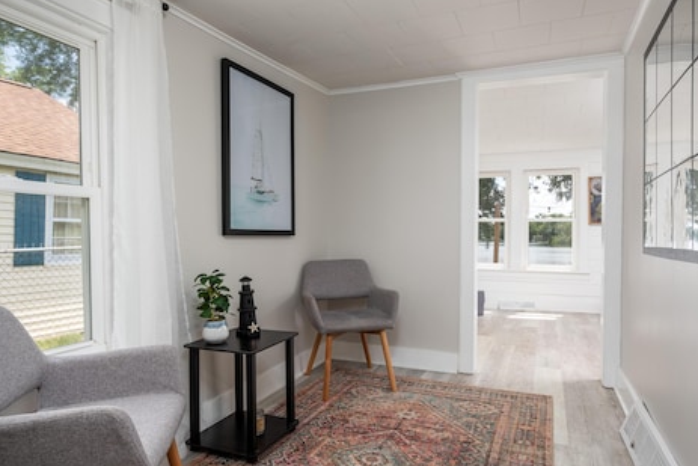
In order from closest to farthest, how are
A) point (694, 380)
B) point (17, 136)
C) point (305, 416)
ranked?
point (694, 380) < point (17, 136) < point (305, 416)

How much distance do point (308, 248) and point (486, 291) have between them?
394cm

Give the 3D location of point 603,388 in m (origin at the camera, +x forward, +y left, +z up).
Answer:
(3.03, -1.79, -1.09)

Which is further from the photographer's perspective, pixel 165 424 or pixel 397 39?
pixel 397 39

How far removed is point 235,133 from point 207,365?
1397 mm

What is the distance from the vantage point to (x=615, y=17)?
2.41 meters

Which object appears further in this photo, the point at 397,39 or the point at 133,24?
the point at 397,39

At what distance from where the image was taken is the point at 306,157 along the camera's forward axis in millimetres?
3617

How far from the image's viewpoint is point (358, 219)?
379cm

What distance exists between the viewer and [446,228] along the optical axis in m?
3.47

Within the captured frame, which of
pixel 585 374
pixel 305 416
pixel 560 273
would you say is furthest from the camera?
pixel 560 273

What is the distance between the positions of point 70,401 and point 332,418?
139 cm

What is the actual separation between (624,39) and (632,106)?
17.4 inches

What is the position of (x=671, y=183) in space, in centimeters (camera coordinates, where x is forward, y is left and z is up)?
(179, -135, 21)

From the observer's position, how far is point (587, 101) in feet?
13.3

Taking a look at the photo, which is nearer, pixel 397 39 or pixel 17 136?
pixel 17 136

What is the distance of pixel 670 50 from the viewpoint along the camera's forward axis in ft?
6.00

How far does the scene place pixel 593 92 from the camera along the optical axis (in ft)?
12.4

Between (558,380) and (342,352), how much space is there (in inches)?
67.5

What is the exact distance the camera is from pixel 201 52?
2.59m

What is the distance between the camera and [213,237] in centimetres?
267

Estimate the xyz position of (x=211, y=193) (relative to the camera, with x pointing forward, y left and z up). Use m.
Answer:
(2.66, 0.80, 0.23)

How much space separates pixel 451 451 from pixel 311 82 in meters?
2.83
